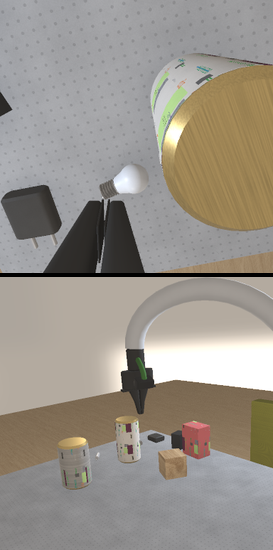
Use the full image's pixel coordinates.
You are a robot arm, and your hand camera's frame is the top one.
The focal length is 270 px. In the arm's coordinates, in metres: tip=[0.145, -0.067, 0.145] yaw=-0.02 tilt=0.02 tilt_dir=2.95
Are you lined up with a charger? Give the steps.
Charger: pixel (32, 213)
Going straight down, the gripper lands at: (124, 125)
Offset right in the image ≈ -0.078 m
Offset up in the image ≈ -0.073 m
Image right, in the arm's axes = (cos(yaw), sin(yaw)) = (cos(-0.02), sin(-0.02)) = (1.000, -0.020)
Image up, in the arm's axes = (-sin(yaw), cos(yaw)) = (0.020, 1.000)
Move = offset right · image right + offset up · image up = -0.078 · (1.000, -0.020) + (-0.073) · (0.020, 1.000) = (-0.079, -0.071) m
New position = tip + move = (0.145, -0.067) + (-0.079, -0.071) = (0.066, -0.138) m
Length of the move = √((-0.079)² + (-0.071)²) = 0.106 m
Lined up (within 0.02 m)? 0.106 ≥ 0.02, so no
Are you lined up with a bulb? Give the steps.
Bulb: pixel (126, 182)
Going straight down, the gripper lands at: (124, 125)
Offset right in the image ≈ 0.003 m
Offset up in the image ≈ -0.040 m
Image right, in the arm's axes = (cos(yaw), sin(yaw)) = (cos(-0.02), sin(-0.02)) = (1.000, -0.020)
Image up, in the arm's axes = (-sin(yaw), cos(yaw)) = (0.020, 1.000)
Move = offset right · image right + offset up · image up = 0.003 · (1.000, -0.020) + (-0.040) · (0.020, 1.000) = (0.002, -0.040) m
New position = tip + move = (0.145, -0.067) + (0.002, -0.040) = (0.147, -0.107) m
Length of the move = √(0.002² + (-0.040)²) = 0.040 m
Lined up (within 0.02 m)? 0.040 ≥ 0.02, so no
